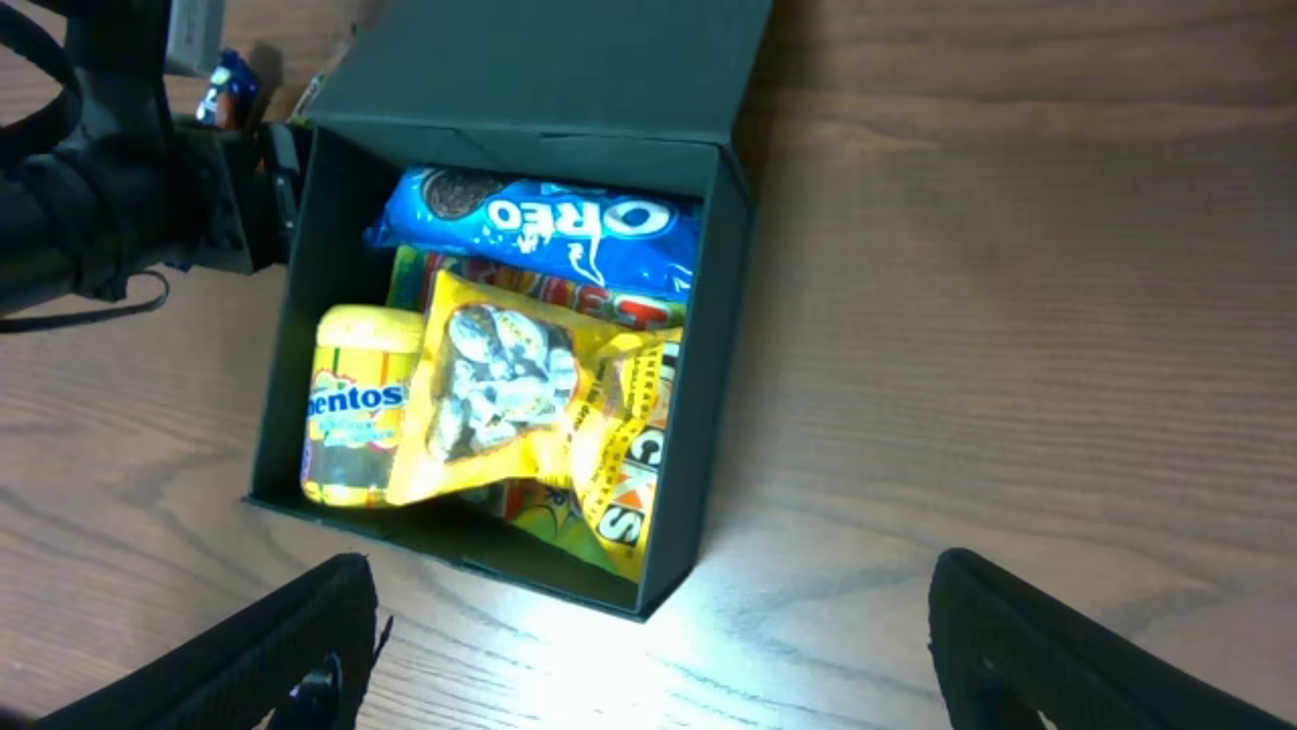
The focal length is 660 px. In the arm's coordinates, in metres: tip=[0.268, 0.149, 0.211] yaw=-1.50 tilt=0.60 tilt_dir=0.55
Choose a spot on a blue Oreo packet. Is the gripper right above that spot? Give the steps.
Blue Oreo packet: pixel (611, 240)
Where the gripper would land: (789, 482)
Error right in the picture: about -0.072 m
Error up in the picture: about 0.108 m
Picture right, in the arm's axes = (cos(yaw), sin(yaw)) = (cos(-1.50), sin(-1.50)) = (0.071, -0.997)
Picture up, in the arm's axes = (-sin(yaw), cos(yaw)) = (0.997, 0.071)
Move = error right * picture right + error up * picture up = -0.072 * (0.071, -0.997) + 0.108 * (0.997, 0.071) = (0.103, 0.079) m
Target = tip + move = (0.268, 0.149) + (0.103, 0.079) = (0.371, 0.228) m
Distance to move = sqrt(0.103^2 + 0.079^2) = 0.130 m
Lined up (within 0.02 m)? 0.130 >= 0.02, so no
